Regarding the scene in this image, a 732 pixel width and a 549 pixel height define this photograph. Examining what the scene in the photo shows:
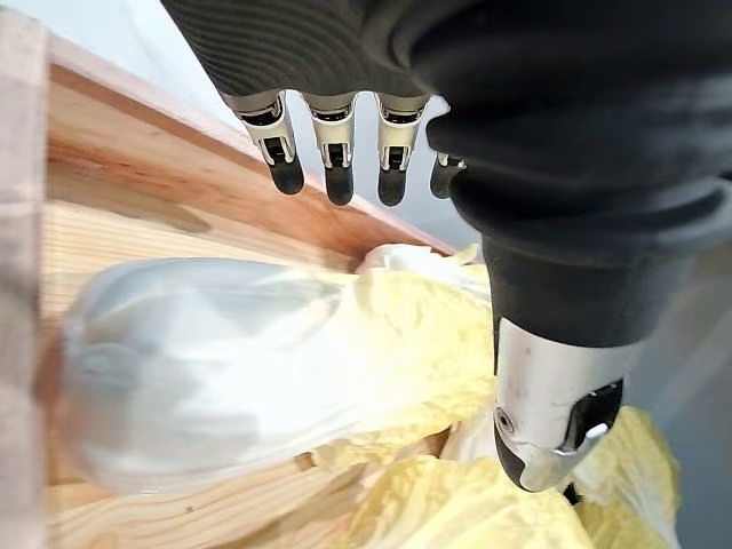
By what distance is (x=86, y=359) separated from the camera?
0.436 feet

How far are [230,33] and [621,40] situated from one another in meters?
0.069

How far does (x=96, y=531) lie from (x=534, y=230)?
0.181 m

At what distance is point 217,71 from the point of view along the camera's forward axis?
84 millimetres

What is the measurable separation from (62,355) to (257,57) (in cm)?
14.5

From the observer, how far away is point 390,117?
13.6 cm

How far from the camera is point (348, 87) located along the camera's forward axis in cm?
8.7

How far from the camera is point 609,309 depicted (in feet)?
0.226

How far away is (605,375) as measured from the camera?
0.267 feet

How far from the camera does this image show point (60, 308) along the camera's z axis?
147 millimetres

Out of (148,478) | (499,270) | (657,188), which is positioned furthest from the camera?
(148,478)

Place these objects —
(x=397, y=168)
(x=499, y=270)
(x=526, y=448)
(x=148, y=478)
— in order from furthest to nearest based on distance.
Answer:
(x=397, y=168) → (x=148, y=478) → (x=526, y=448) → (x=499, y=270)

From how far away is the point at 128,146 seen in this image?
0.556ft

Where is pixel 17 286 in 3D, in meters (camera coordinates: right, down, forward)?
(-0.108, 0.000, 0.103)

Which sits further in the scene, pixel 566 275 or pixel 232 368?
pixel 232 368

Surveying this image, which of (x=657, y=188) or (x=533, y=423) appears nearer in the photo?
(x=657, y=188)

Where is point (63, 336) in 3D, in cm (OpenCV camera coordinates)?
(-12.6, 2.1, 13.9)

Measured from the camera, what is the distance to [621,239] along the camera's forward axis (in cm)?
5.6

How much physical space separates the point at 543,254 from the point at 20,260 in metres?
0.147

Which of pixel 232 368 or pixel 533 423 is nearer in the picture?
pixel 533 423

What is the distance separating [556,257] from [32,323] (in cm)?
14.4

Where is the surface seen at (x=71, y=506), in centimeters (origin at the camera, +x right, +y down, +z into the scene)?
(-11.3, 8.2, 12.6)
